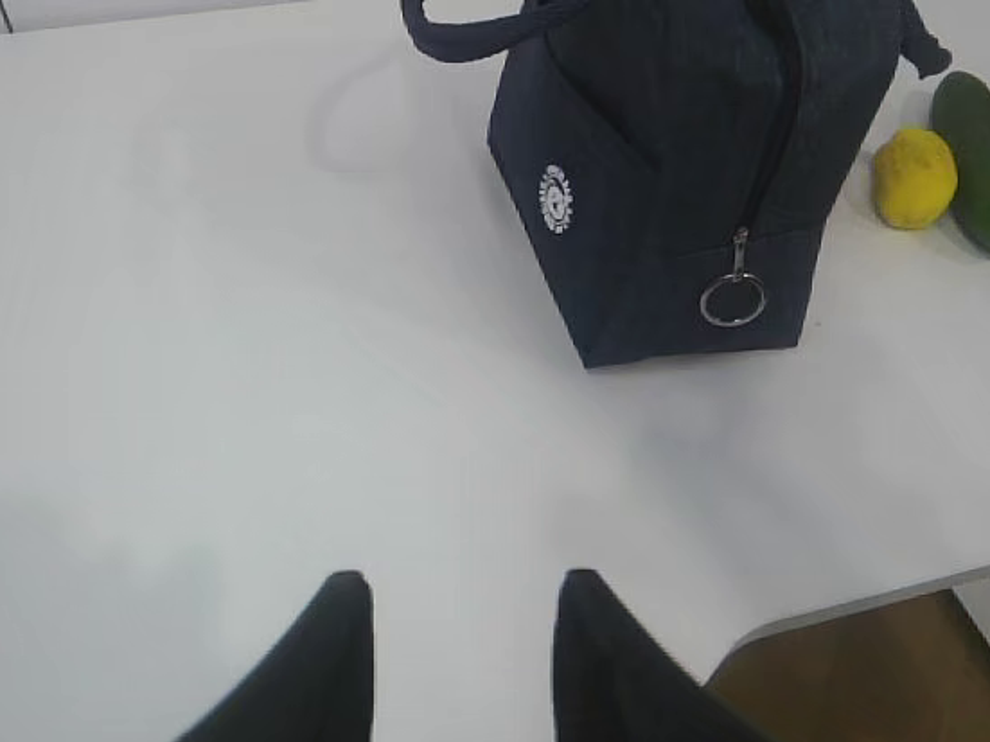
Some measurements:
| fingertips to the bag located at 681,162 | right: 8.6 centimetres, up: 3.9 centimetres, forward: 25.4 centimetres |
